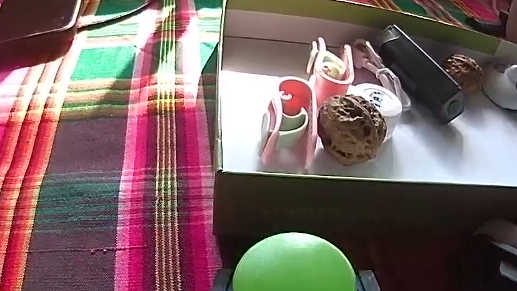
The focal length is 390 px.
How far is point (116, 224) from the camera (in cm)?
13.6
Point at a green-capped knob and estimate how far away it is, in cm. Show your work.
Position in the image: (294, 282)
Endpoints: (232, 286), (355, 286)
Span in pixels = 355 - 232 = 123 px
Physical span ≈ 3.3 cm
Depth = focal length × physical span / span in pixels = 390 × 3.3 / 123 = 10.5 cm
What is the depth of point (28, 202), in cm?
13.2
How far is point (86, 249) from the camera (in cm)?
12.7
